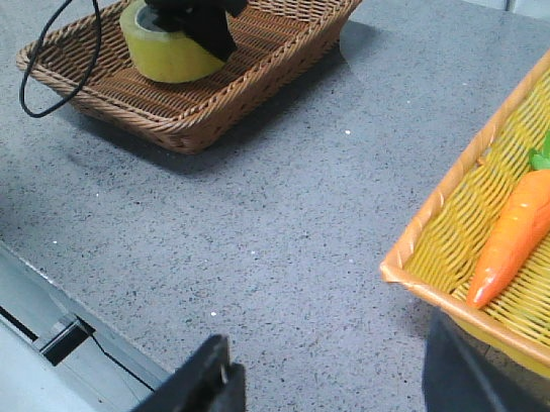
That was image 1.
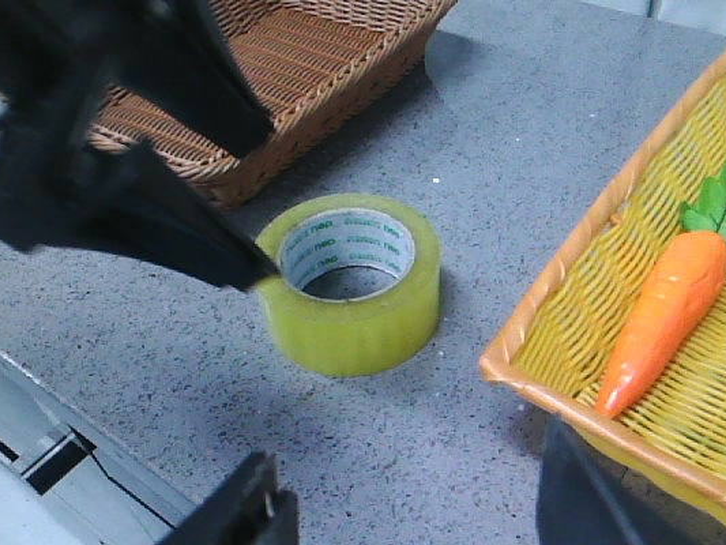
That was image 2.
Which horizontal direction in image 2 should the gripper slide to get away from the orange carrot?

left

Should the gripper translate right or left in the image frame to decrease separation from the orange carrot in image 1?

right

